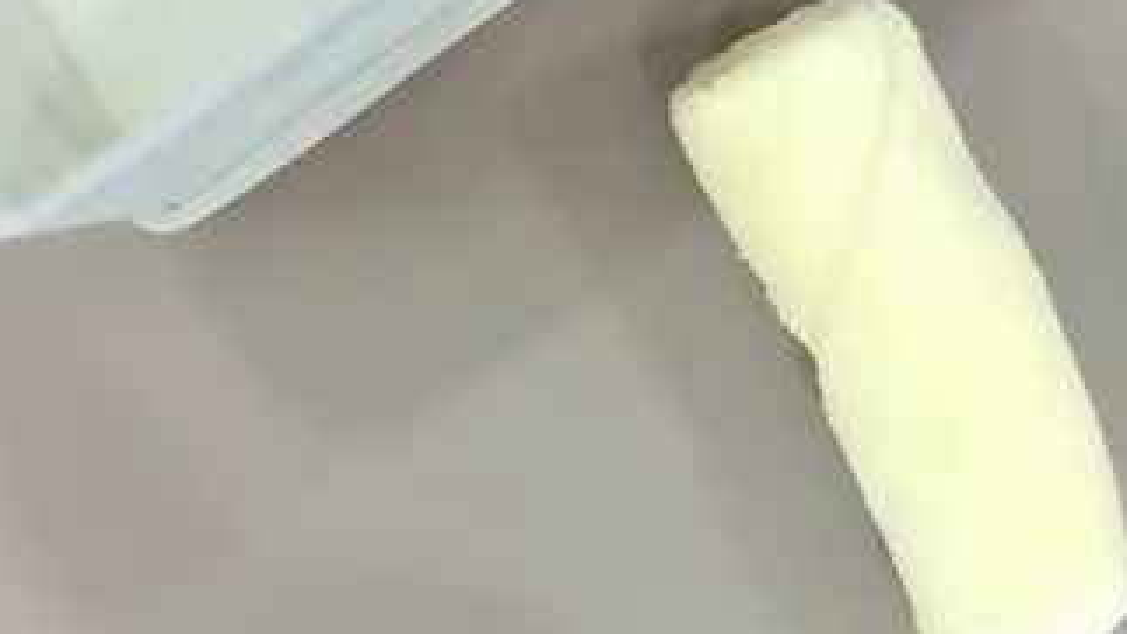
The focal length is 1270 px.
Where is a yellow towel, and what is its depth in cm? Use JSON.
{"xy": [817, 131], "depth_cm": 33.6}
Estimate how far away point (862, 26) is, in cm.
33.5
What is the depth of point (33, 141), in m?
0.35
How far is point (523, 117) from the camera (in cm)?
40.6
